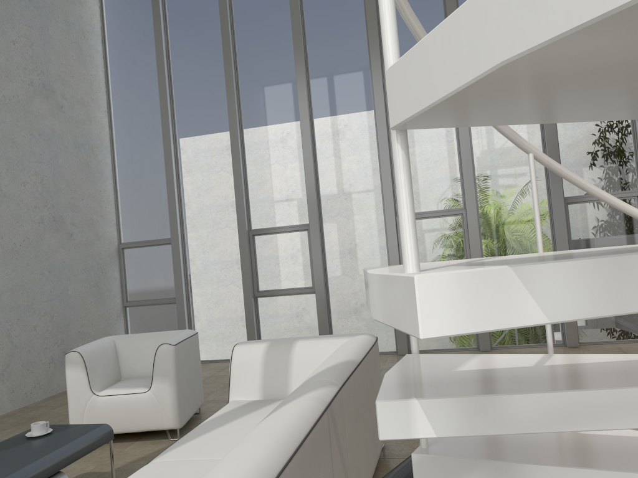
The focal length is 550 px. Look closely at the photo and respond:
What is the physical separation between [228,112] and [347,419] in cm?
527

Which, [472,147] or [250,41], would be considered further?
[250,41]

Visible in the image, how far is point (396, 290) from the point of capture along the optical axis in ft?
1.85

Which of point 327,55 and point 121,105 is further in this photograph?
point 121,105

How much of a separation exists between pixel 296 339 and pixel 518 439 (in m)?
2.42

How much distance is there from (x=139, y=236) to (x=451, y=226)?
398 cm

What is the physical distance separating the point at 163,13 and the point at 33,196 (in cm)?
298

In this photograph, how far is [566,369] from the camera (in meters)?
0.92

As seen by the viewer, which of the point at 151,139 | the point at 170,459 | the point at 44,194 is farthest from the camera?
the point at 151,139

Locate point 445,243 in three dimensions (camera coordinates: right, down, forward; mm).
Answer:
(1457, 47, 6379)

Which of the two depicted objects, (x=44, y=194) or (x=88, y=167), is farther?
(x=88, y=167)

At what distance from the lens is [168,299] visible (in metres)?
7.16

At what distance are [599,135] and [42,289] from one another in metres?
6.21

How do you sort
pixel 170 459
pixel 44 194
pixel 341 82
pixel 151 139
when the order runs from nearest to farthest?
pixel 170 459 → pixel 44 194 → pixel 341 82 → pixel 151 139

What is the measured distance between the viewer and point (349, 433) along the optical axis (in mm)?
2324

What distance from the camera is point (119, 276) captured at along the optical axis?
726cm

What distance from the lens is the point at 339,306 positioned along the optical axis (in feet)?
21.8

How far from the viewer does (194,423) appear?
4.34 meters

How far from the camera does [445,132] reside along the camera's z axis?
21.0ft

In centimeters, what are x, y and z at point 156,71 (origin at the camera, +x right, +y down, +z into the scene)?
(-212, -220, 723)

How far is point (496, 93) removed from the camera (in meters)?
0.43

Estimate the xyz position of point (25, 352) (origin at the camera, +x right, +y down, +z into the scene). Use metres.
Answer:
(-2.95, 1.14, 5.54)

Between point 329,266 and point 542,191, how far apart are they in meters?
2.57
